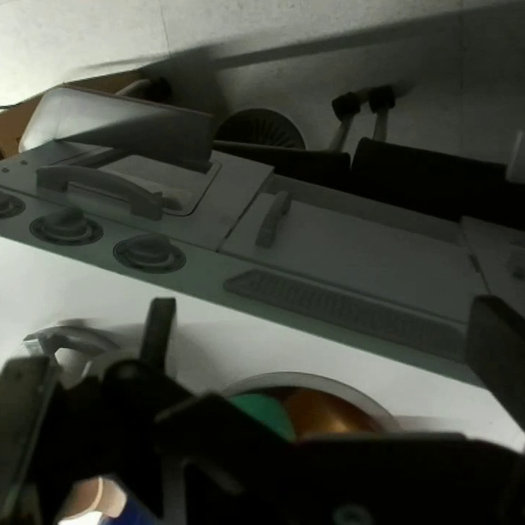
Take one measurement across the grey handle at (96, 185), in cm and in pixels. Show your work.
True size ≈ 13.2 cm
Opposite edges: (37, 169), (163, 205)
Size in the image = √((163 - 37)² + (205 - 169)²) = 131 px
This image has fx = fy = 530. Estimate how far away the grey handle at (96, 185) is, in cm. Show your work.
Depth = focal length · true size / size in the image = 530 · 13.2 / 131 = 53.4 cm
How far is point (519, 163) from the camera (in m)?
0.51
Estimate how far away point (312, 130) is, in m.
1.24
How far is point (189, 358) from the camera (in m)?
0.41
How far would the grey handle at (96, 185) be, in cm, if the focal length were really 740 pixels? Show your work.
Depth = focal length · true size / size in the image = 740 · 13.2 / 131 = 74.6 cm
